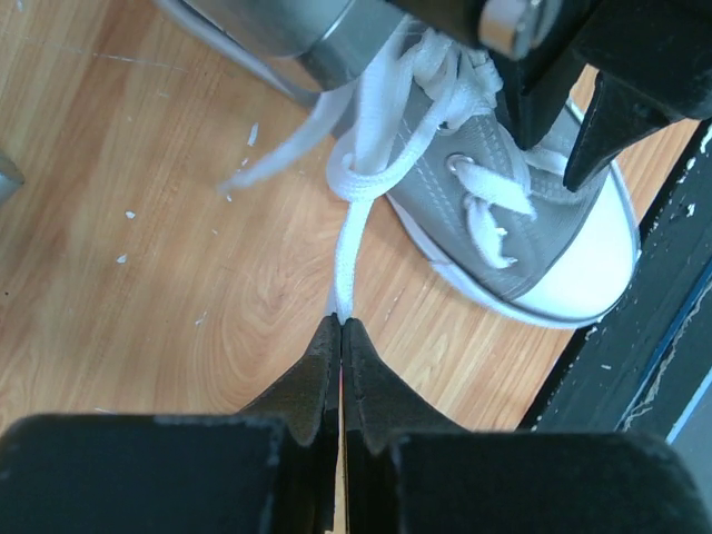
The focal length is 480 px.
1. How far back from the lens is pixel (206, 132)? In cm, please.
18.2 centimetres.
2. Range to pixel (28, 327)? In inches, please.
7.1 inches.
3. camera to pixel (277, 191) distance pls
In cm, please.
19.8 centimetres.
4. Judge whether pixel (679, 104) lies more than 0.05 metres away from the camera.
Yes.
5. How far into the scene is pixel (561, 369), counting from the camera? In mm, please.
290 millimetres.
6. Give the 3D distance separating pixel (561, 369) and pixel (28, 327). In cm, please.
27.5 centimetres.
